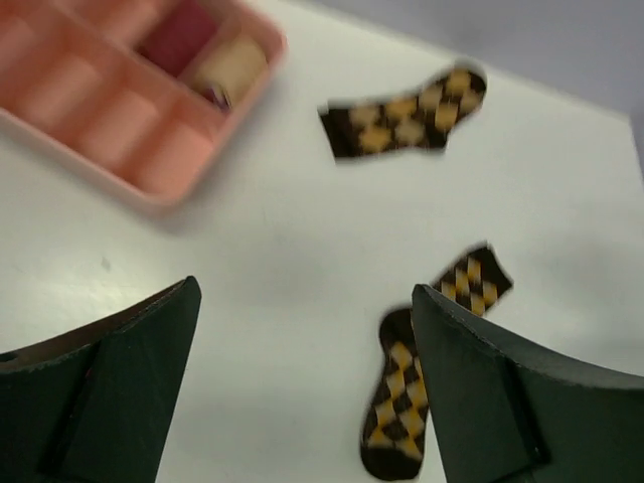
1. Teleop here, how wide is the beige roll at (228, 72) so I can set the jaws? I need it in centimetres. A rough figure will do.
About 5 centimetres
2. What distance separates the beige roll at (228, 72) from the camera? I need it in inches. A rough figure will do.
About 16 inches
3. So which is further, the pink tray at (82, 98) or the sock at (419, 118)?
The sock
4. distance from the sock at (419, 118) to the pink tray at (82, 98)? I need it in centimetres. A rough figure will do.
About 41 centimetres
